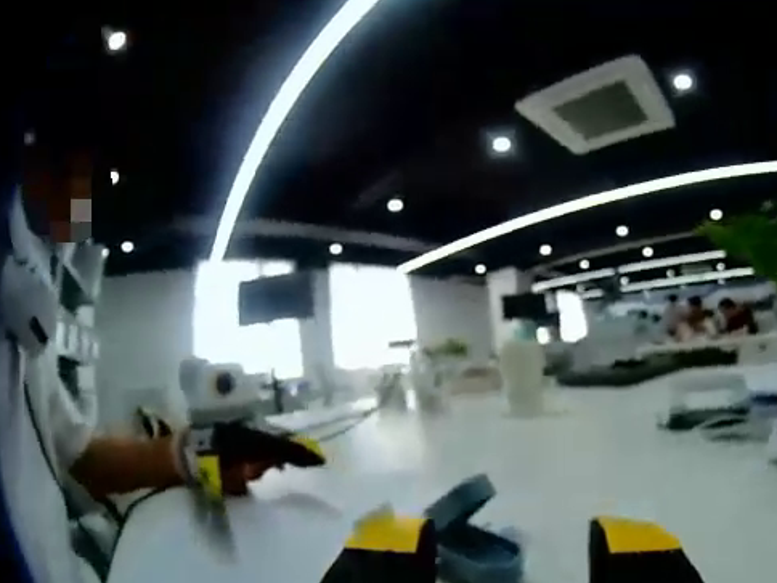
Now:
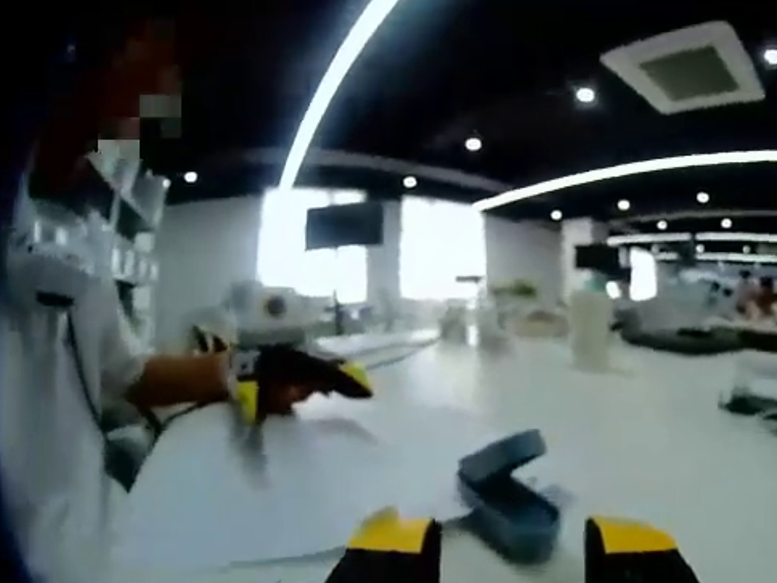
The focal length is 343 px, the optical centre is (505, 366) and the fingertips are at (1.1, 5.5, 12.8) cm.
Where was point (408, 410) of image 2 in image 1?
[358, 477]
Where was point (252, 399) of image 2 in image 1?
[215, 473]
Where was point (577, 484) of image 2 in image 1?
[531, 523]
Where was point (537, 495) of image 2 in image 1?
[495, 536]
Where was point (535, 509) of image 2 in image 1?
[496, 548]
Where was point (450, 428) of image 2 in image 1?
[401, 489]
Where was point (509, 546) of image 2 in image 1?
out of view
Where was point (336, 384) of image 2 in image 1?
[289, 456]
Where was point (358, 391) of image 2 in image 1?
[312, 459]
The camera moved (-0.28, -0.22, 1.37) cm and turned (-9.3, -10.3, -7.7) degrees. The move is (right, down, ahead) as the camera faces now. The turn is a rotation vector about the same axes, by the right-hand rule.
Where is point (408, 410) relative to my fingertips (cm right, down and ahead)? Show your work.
Match in image 1: (358, 477)
Lens distortion: too large to triangulate
Depth by eye ≈ 35.1 cm
Right of the camera ≈ -10.3 cm
Down from the camera ≈ 4.7 cm
Offset = (right, down, depth) - fingertips = (-10.3, 4.7, 35.1) - (1.1, 5.5, 12.8) = (-11.4, -0.8, 22.3) cm
Is that point where the fingertips would close? no
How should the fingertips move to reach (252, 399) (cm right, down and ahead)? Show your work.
Match in image 1: (215, 473)
Lens distortion: too large to triangulate
Depth by eye ≈ 20.8 cm
Right of the camera ≈ -19.3 cm
Down from the camera ≈ 2.5 cm
Offset = (right, down, depth) - fingertips = (-19.3, 2.5, 20.8) - (1.1, 5.5, 12.8) = (-20.4, -3.0, 8.0) cm
Is that point where the fingertips would close? no
